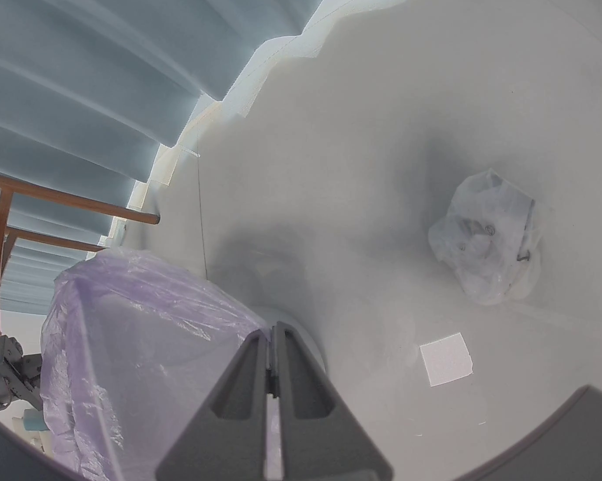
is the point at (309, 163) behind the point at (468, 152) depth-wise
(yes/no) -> yes
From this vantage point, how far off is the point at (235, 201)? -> 15.6 inches
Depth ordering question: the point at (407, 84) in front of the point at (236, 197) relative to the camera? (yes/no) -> yes
